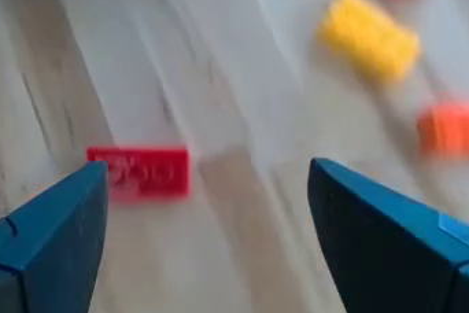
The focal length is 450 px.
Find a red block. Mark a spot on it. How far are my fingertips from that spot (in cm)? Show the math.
Where the fingertips would meet: at (216, 177), depth ~ 10.9 cm
Red block: at (150, 170), depth ~ 28.0 cm
Ahead = object depth - fingertip depth = 28.0 - 10.9 = 17.1 cm
Right of the fingertips ~ -2.5 cm
Down from the fingertips ~ 2.5 cm
Straight-line distance = sqrt(ahead**2 + right**2 + down**2) = sqrt(17.1**2 + (-2.5)**2 + 2.5**2) = 17.5 cm
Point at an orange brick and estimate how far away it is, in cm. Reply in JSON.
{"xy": [466, 129], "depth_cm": 29.2}
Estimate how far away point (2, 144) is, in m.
0.298
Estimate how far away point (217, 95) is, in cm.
31.4
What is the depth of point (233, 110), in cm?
31.2
